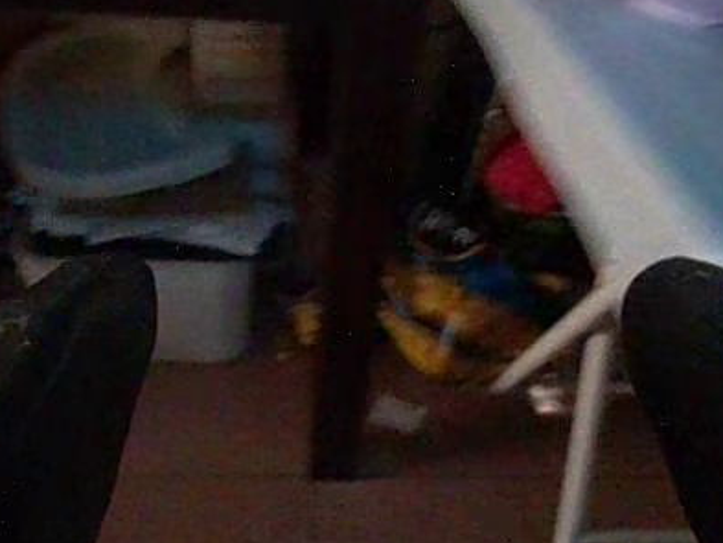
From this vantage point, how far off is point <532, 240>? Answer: ~100.2 cm
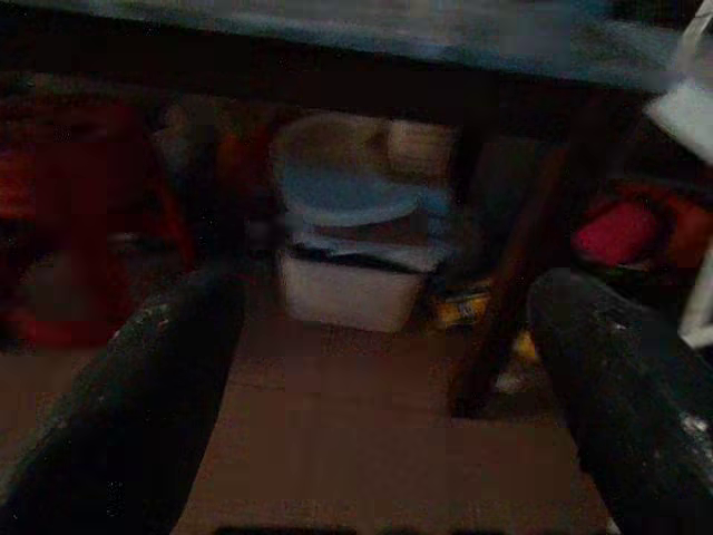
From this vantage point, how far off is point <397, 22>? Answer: ~45.9 cm
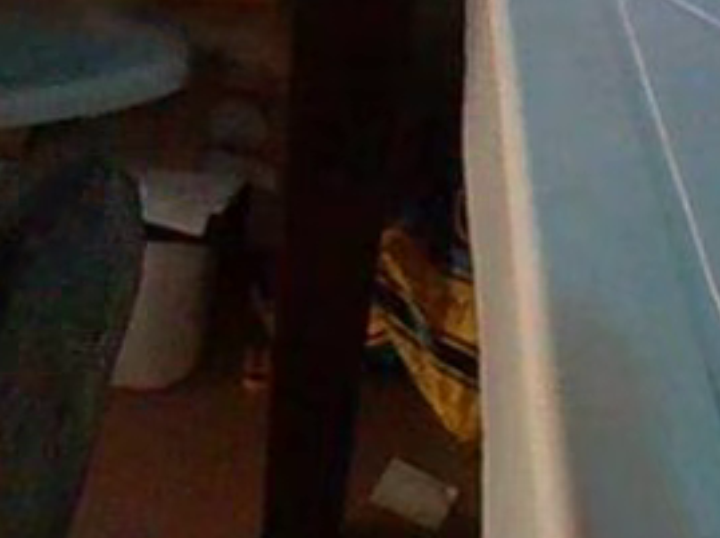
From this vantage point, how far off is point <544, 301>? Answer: ~18.8 cm
